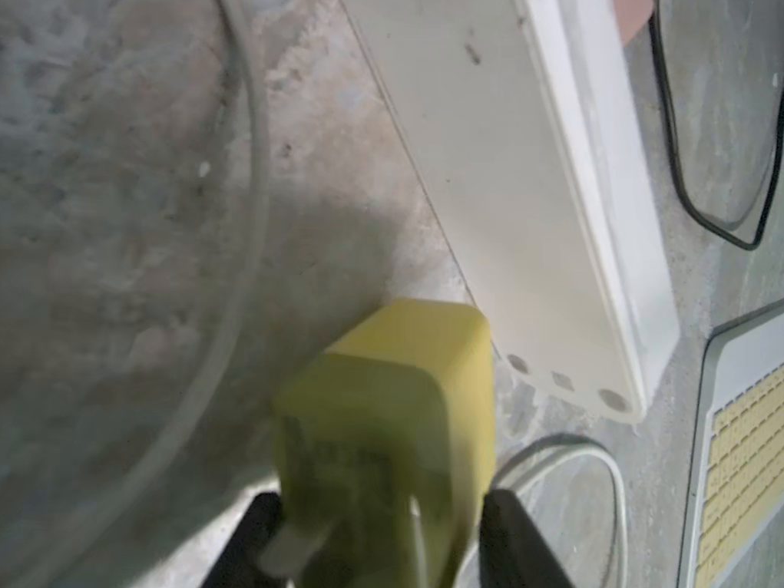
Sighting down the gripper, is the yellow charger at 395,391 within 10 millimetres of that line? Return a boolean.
False
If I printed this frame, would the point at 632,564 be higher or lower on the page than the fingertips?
Lower
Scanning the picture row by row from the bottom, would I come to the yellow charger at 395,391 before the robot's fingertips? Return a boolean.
False
